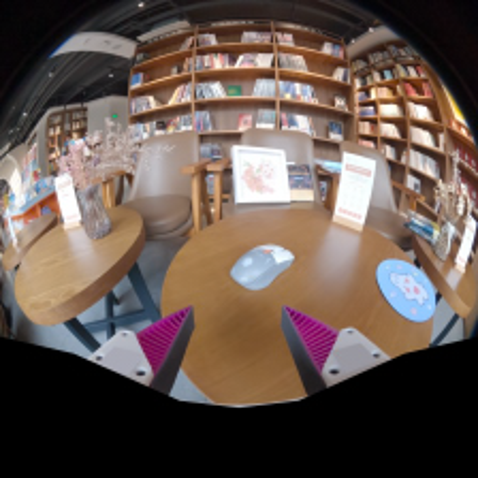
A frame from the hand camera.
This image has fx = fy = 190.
- what depth is the mouse at
I need it in centimeters. Digits only.
= 30.0
- The mouse — how wide is it in reality? I need it in centimeters. Digits only.
= 6.2
